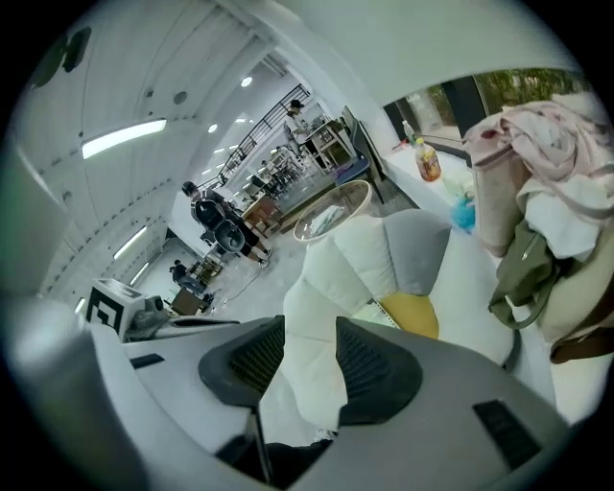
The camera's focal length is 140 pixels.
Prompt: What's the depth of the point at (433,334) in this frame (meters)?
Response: 0.32 m

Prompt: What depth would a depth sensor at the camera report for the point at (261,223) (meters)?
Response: 3.21 m

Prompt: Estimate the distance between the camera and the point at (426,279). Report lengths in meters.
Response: 0.42 m

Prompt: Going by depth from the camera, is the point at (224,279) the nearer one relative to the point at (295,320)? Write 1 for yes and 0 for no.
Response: 0

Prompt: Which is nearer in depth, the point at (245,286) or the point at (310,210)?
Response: the point at (310,210)

